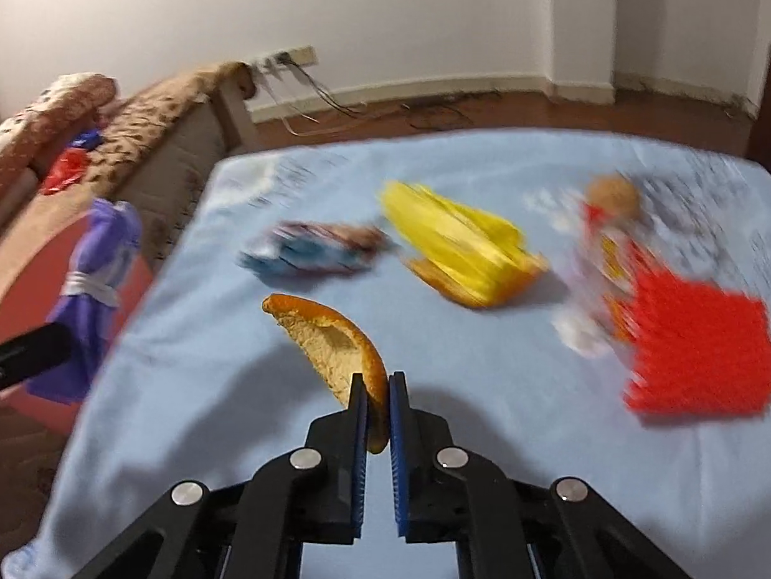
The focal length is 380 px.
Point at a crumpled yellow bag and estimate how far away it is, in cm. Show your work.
Pixel: (463, 253)
Endpoints: (439, 292), (474, 208)
Size in pixels = √((474 - 439)² + (292 - 208)²) = 91 px
Actual size ≈ 4.9 cm
Distance from the camera = focal length · actual size / size in pixels = 380 · 4.9 / 91 = 20.5 cm
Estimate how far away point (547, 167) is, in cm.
24.8
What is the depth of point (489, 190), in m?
0.25
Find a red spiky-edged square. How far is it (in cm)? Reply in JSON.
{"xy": [700, 353], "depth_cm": 12.0}
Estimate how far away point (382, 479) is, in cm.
15.1
